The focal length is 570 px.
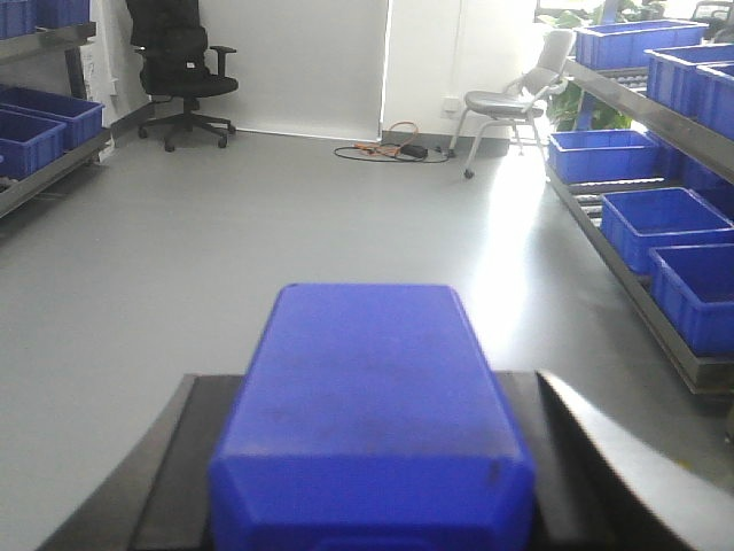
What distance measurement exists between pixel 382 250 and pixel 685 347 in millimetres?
1293

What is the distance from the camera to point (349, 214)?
9.625 feet

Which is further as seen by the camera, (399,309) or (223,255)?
(223,255)

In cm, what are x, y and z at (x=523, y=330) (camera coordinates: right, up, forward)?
(55.5, -26.1, 202.2)

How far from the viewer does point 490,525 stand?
0.063 meters

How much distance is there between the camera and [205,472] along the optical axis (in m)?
0.082

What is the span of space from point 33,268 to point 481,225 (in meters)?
1.989

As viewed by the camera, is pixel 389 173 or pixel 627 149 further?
pixel 389 173

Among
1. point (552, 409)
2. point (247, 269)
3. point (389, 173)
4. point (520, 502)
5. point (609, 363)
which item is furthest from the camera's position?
point (389, 173)

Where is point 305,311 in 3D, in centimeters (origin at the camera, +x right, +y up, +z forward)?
(-1.1, -1.1, 10.8)

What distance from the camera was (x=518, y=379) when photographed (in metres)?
0.106

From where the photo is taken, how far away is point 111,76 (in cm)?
356.4

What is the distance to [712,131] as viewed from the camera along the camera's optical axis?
5.127ft

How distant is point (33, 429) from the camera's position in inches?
57.54

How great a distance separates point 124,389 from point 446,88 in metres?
3.012

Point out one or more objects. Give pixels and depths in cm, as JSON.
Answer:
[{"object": "boxier blue block", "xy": [367, 346], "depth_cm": 9.7}]

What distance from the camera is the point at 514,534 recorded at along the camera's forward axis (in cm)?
6.8

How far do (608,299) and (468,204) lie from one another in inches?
43.67
